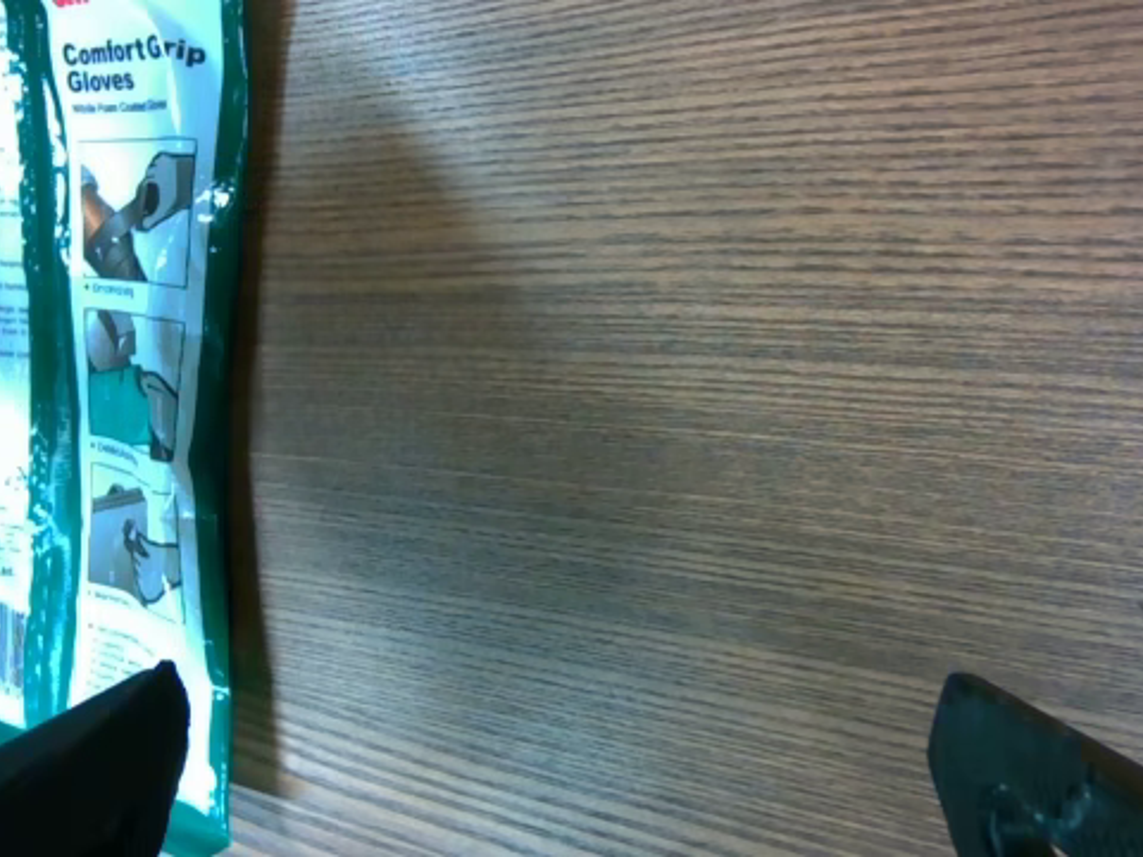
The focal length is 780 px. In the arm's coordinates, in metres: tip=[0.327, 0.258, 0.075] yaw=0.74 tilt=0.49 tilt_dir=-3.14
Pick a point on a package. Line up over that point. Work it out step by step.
Package: pixel (82, 91)
Going straight down, the gripper lands at: (700, 541)
Gap right in the picture ≈ -0.172 m
Gap up in the picture ≈ 0.114 m
Picture right, in the arm's axes = (cos(yaw), sin(yaw)) = (cos(0.74), sin(0.74)) = (0.738, 0.674)
Picture up, in the arm's axes = (-sin(yaw), cos(yaw)) = (-0.674, 0.738)
Move = gap right × picture right + gap up × picture up = -0.172 × (0.738, 0.674) + 0.114 × (-0.674, 0.738) = (-0.204, -0.032) m
New position = tip + move = (0.327, 0.258) + (-0.204, -0.032) = (0.123, 0.226) m
Distance to move = √((-0.204)² + (-0.032)²) = 0.206 m
Lined up before moving (within 0.02 m)? 0.206 ≥ 0.02, so no
